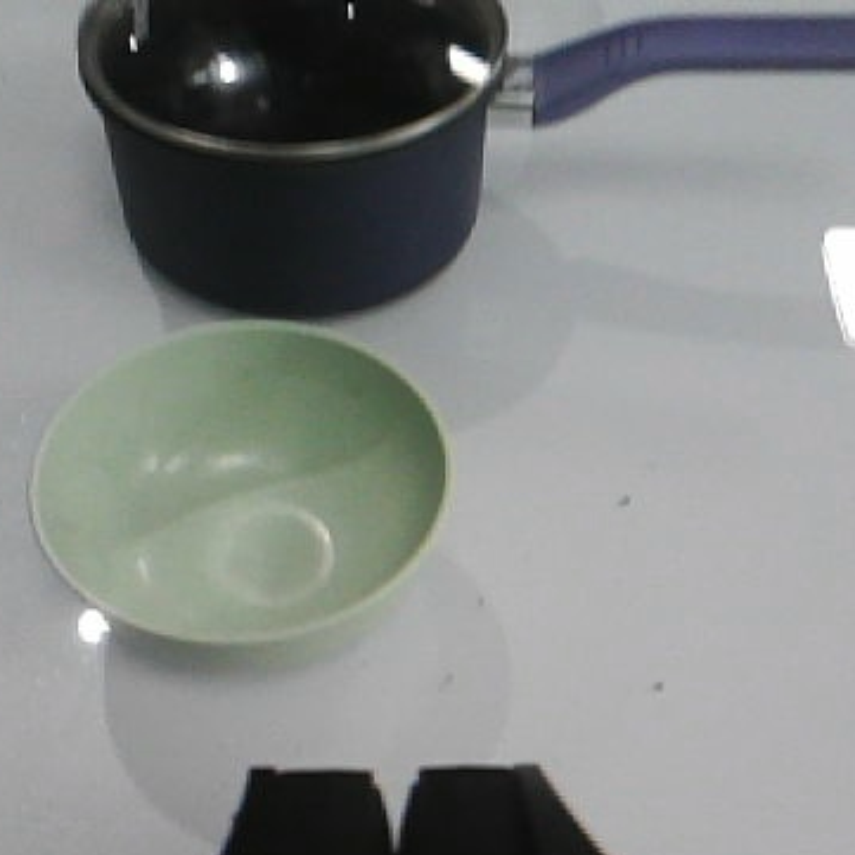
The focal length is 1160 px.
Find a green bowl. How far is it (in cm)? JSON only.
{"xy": [242, 484], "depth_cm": 44.6}
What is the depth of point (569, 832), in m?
0.103
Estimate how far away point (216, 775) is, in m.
0.374
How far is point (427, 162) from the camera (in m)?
0.452
